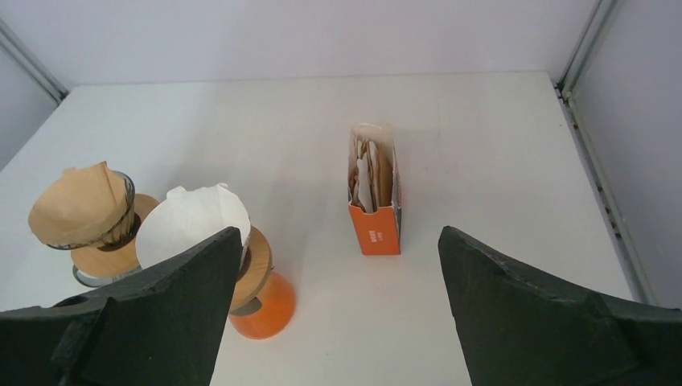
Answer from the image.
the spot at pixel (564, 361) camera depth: 6.6cm.
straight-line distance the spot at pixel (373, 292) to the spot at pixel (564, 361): 41.5cm.
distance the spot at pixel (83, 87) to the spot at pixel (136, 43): 21.7cm.
